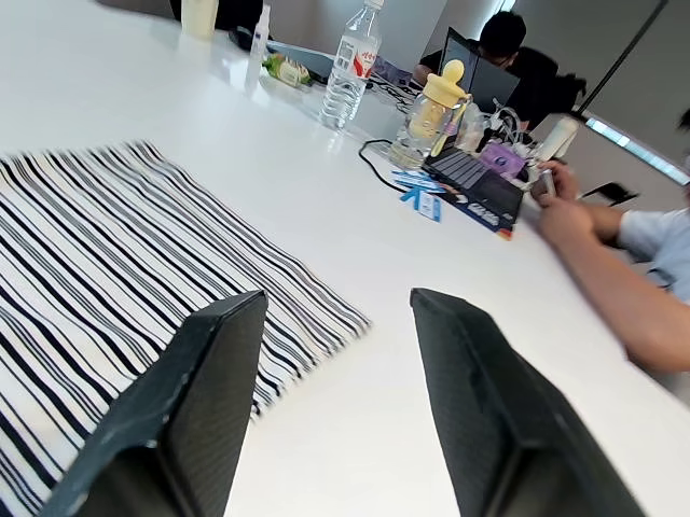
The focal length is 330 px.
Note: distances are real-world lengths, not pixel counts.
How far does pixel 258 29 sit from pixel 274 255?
0.645 metres

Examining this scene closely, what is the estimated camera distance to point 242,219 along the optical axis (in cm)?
31.9

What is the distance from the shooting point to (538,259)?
19.61 inches

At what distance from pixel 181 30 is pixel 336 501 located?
0.972 metres

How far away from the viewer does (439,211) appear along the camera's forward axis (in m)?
0.508

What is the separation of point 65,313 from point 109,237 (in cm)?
7.3

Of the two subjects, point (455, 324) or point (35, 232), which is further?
point (35, 232)

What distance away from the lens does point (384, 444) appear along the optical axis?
0.205 m

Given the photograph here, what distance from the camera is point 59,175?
0.268 m

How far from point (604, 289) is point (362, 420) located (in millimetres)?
428

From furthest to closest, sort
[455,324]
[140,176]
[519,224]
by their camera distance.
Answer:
[519,224], [140,176], [455,324]

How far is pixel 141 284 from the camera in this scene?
0.729 feet

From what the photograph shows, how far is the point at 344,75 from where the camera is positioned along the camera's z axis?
23.41 inches

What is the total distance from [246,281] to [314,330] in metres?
0.067

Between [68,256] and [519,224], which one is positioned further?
[519,224]

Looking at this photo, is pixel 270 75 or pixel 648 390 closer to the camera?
pixel 648 390

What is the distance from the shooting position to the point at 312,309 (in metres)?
0.264

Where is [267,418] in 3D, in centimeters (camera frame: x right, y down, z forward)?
(-4.4, 8.2, 19.2)

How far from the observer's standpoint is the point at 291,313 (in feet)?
0.827

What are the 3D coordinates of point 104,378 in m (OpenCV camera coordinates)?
(-0.126, 0.053, 0.173)

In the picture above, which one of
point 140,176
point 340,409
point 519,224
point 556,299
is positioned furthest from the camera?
point 519,224

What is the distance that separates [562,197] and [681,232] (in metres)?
0.195

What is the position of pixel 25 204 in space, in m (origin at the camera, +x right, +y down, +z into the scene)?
(-0.229, -0.054, 0.233)
